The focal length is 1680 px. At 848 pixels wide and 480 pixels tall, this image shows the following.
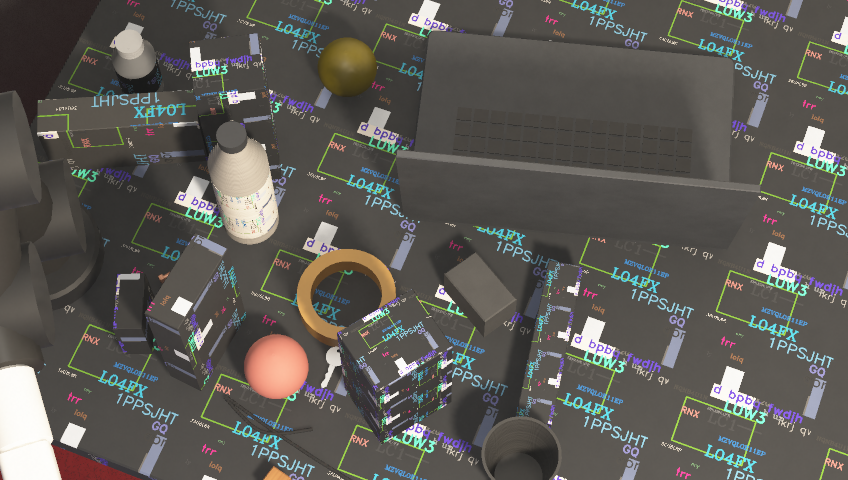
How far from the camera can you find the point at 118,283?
1.739m

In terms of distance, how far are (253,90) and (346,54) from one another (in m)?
0.199

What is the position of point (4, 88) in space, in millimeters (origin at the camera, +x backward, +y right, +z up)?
(-2188, -545, 197)

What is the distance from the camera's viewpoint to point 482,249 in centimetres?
183.2

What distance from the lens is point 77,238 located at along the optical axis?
170.7cm

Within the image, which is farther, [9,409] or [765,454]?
[765,454]

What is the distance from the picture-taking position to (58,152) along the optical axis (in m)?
1.836

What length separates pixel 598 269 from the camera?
1.821m

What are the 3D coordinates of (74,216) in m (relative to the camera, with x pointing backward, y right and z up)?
(-1.714, -0.356, 0.024)

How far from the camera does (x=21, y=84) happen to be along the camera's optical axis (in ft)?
7.330

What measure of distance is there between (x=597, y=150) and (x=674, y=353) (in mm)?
247

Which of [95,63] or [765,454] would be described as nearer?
[765,454]

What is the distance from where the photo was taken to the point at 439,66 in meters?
1.915

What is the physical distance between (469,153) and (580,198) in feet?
0.686

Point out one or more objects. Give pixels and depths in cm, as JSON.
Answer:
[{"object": "key", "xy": [332, 363], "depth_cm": 177.4}, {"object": "bottle", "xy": [136, 64], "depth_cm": 184.3}]

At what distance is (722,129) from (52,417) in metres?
0.794

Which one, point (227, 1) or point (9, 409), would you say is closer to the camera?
point (9, 409)

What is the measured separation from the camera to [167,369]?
1777mm
